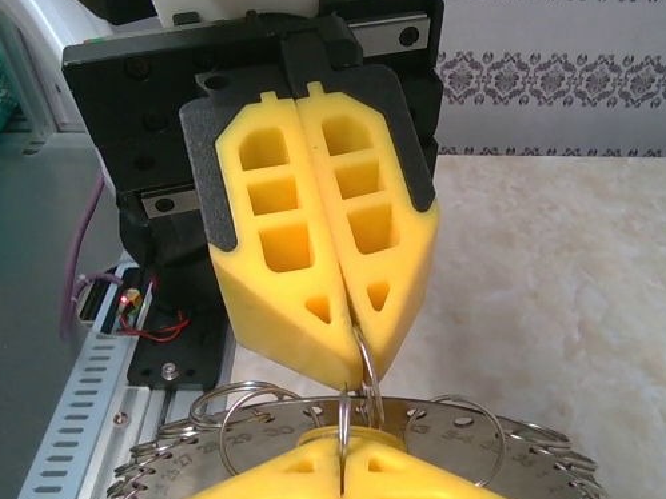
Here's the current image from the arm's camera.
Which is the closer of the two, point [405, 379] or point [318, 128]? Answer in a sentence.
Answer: It's point [318, 128].
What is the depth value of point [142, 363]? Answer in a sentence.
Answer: I'd say 42.4 centimetres.
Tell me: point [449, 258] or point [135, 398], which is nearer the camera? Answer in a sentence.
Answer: The nearer one is point [135, 398].
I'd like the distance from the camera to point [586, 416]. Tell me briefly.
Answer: Around 39.4 centimetres.
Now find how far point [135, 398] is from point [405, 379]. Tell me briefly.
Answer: Around 21.3 centimetres.
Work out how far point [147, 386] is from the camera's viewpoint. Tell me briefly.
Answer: Around 41.1 centimetres.
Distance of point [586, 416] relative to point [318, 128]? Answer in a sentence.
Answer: I get 37.3 centimetres.
